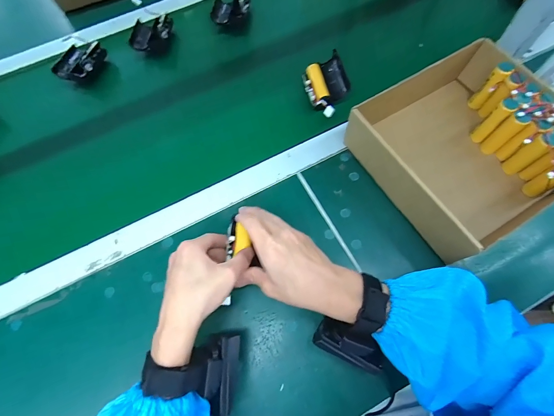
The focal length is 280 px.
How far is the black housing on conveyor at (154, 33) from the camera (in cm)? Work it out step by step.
Edge pixels: (131, 34), (172, 34)
Physical size ≈ 7.8 cm
Apparent size = 172 - 131 = 41 px
Depth = focal length × physical size / apparent size = 280 × 7.8 / 41 = 53.3 cm
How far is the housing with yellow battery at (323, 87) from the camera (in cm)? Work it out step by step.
Edge pixels: (310, 64), (332, 116)
Physical size ≈ 9.0 cm
Apparent size = √((332 - 310)² + (116 - 64)²) = 56 px
Depth = focal length × physical size / apparent size = 280 × 9.0 / 56 = 45.0 cm
